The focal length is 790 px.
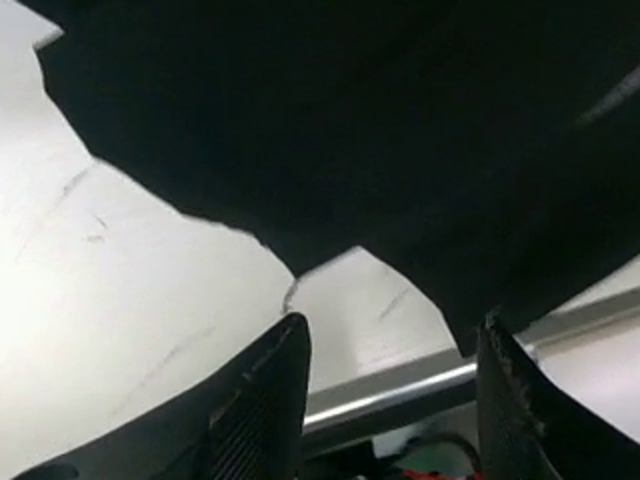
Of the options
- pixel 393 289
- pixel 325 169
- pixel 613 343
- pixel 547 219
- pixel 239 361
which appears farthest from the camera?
pixel 613 343

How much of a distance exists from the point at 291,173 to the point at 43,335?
100 mm

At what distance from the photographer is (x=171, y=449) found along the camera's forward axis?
0.086m

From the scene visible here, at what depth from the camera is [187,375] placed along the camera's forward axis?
0.849 feet

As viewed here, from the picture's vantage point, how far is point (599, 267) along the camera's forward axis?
0.714 feet

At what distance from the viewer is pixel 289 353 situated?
4.95 inches

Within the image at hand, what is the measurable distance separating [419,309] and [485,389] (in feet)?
0.465

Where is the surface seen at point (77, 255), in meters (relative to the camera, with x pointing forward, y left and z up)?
(0.206, 0.060, -0.004)

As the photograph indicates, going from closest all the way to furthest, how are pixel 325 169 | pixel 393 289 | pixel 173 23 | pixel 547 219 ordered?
1. pixel 173 23
2. pixel 325 169
3. pixel 547 219
4. pixel 393 289

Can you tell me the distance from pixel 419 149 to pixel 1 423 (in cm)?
17.3

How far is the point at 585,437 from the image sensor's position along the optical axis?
0.085m

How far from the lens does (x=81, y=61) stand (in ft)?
0.502

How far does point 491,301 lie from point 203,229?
86 mm

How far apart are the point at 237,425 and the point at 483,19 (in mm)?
93

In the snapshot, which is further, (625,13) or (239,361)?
(625,13)

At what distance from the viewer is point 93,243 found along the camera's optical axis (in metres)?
0.203

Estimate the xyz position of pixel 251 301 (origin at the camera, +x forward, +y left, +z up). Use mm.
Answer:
(233, 19, -18)

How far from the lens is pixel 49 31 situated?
0.509 feet

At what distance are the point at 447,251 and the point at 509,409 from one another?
119 mm

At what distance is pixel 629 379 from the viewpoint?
305 mm

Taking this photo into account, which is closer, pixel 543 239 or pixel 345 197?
pixel 345 197

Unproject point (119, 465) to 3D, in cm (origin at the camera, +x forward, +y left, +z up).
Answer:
(8.0, 1.9, -2.2)
